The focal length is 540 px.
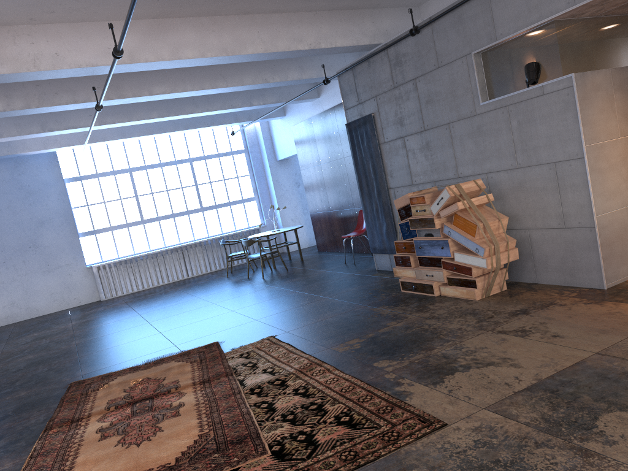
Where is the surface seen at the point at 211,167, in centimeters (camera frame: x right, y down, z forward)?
(-335, -213, 1443)

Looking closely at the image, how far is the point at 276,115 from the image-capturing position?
13451 mm

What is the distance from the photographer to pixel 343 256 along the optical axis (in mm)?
11786

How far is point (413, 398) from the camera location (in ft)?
12.5

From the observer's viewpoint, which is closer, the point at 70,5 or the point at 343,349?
the point at 343,349

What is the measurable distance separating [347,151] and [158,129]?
4.35 m

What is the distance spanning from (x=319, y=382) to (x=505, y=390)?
59.7 inches

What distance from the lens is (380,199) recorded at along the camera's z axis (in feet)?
28.2

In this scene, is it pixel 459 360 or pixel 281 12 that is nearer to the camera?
pixel 459 360

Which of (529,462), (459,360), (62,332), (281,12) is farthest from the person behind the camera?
(62,332)

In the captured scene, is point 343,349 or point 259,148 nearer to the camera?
point 343,349

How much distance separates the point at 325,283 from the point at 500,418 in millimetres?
5926

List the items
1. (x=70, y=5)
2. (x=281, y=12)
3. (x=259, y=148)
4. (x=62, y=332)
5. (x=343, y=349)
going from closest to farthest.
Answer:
1. (x=343, y=349)
2. (x=70, y=5)
3. (x=281, y=12)
4. (x=62, y=332)
5. (x=259, y=148)

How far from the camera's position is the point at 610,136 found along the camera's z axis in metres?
5.45

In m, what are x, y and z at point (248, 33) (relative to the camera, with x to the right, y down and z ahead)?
(-1.17, -2.80, 7.11)

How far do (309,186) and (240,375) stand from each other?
858 centimetres

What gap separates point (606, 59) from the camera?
571cm

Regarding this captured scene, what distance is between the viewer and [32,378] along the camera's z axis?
6.76 metres

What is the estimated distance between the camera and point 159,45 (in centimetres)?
660

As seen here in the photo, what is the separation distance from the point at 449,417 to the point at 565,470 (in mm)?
880

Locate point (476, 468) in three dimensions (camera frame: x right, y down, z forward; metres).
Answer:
(0.72, 1.15, 2.81)

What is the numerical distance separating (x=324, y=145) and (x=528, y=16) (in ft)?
22.9

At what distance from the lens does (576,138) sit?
5.32m
